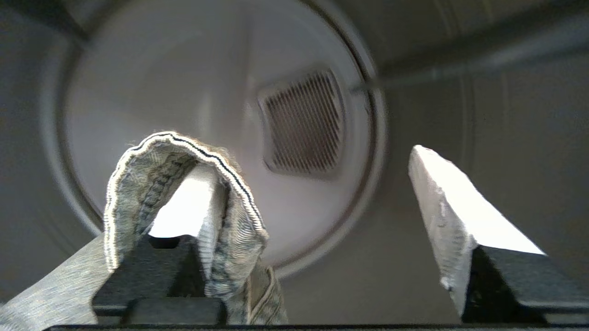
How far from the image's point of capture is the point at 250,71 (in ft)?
1.957

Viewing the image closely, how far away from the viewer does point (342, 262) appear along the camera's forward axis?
624mm

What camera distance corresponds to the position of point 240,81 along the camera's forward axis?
601 millimetres

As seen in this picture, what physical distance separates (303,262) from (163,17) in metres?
0.560

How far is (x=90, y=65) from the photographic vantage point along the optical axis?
56.5cm

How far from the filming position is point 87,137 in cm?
58.3

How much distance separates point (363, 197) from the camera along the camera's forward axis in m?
0.631

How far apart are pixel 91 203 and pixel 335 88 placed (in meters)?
0.536

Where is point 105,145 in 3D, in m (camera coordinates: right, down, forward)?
(-0.378, -0.041, 0.596)

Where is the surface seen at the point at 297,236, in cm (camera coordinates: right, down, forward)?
(0.1, 15.1, 65.3)

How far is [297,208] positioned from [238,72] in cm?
30.4

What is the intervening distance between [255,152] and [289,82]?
15.6 centimetres

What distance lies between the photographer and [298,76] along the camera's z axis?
589mm

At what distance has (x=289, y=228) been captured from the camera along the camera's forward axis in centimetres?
65.1

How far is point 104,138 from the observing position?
0.593 m

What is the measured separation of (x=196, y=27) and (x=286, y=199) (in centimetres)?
38.3

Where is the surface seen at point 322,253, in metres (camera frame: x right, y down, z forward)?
(0.055, 0.186, 0.643)

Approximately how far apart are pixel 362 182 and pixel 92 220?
54.7cm
